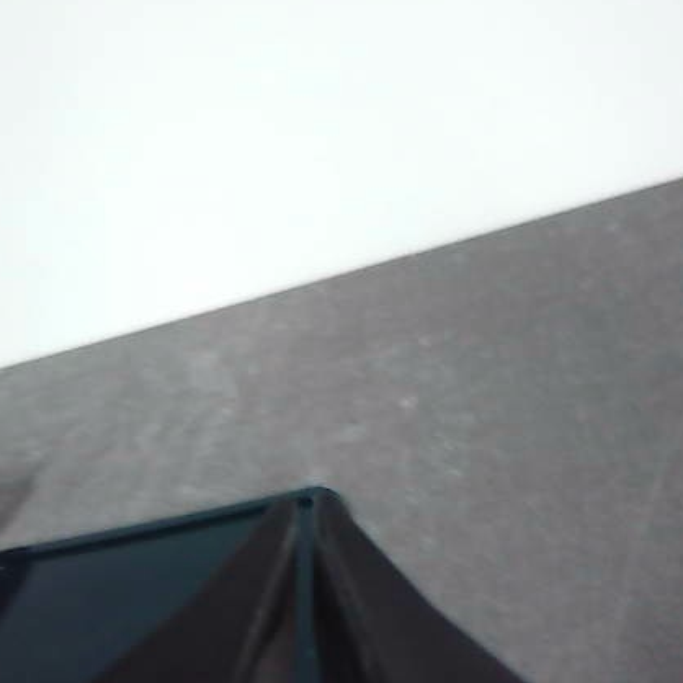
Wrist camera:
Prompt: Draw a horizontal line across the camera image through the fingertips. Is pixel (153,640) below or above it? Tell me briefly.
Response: Pixel (153,640) appears below the fingertips in the camera image.

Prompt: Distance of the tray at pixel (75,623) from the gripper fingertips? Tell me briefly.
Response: That's about 13.8 in.

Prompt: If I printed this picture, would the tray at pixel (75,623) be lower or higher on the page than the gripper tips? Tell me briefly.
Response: The tray at pixel (75,623) is lower in the picture.

